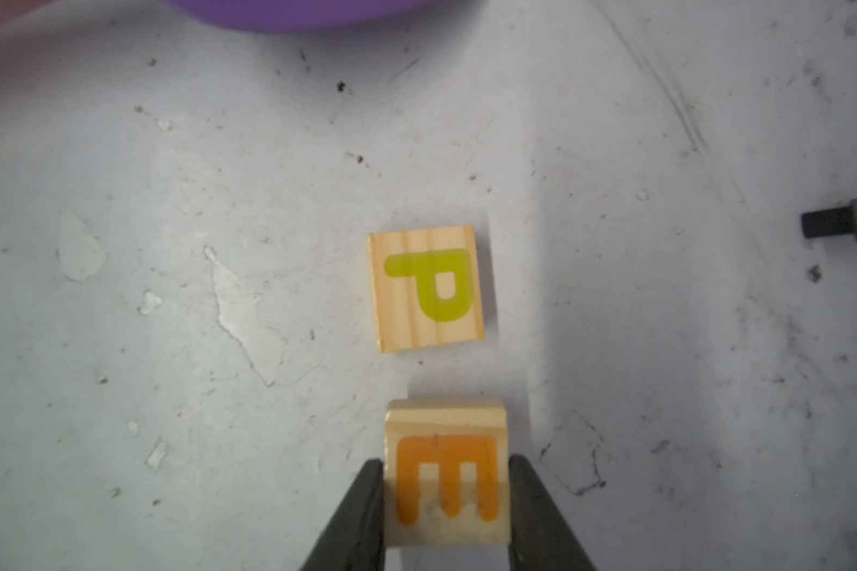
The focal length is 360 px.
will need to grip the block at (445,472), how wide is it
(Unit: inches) 1.2 in
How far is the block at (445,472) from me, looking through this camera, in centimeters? 8.8 cm
